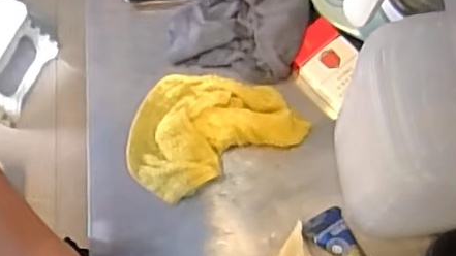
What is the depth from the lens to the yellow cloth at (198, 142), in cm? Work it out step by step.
Opposite edges: (127, 166), (280, 92)
Actual size across the line of sight ~ 17.5 cm
Size in the image = sqrt((280 - 127)**2 + (166 - 92)**2) = 170 px
Focal length ~ 610 px
Distance = focal length * actual size / size in the image = 610 * 17.5 / 170 = 62.8 cm
